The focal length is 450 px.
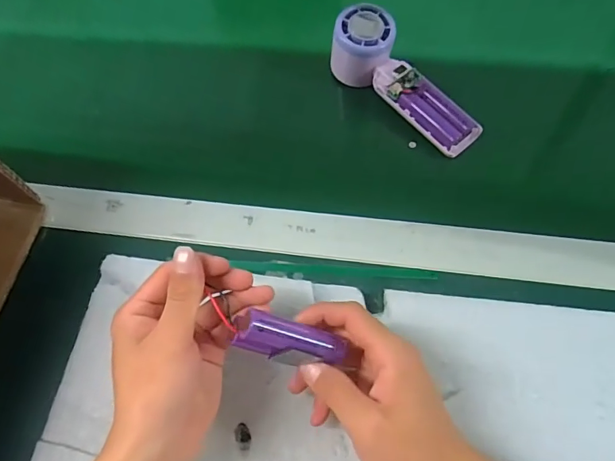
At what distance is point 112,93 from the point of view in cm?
59.2

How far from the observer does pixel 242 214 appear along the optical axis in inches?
15.50

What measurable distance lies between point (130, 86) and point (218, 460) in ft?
1.57

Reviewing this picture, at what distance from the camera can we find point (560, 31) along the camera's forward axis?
0.67m

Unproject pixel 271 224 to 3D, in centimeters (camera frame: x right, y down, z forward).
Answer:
(-3.1, -0.5, 38.9)

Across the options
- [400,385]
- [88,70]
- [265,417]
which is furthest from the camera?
[88,70]

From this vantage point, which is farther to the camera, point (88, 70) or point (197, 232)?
point (88, 70)

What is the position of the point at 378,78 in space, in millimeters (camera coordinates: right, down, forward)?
(66, -142, 428)

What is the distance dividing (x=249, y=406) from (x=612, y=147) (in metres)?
0.54

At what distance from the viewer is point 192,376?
0.26 m

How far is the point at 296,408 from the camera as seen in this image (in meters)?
0.32

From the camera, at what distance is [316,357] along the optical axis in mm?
269

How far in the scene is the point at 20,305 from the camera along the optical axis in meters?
0.36

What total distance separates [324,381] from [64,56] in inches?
20.93

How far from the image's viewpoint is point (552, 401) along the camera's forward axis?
30.9 centimetres

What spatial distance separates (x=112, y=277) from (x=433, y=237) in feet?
0.86

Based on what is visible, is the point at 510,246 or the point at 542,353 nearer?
the point at 542,353

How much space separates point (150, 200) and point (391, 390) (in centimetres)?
26.9

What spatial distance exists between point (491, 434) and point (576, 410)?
0.06m

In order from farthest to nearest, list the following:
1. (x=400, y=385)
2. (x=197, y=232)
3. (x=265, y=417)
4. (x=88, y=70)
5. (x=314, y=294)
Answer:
(x=88, y=70), (x=197, y=232), (x=314, y=294), (x=265, y=417), (x=400, y=385)

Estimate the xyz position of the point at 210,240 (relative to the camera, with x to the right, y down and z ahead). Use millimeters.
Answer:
(-82, 8, 385)

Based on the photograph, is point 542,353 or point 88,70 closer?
point 542,353

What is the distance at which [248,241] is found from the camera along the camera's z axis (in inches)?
15.12
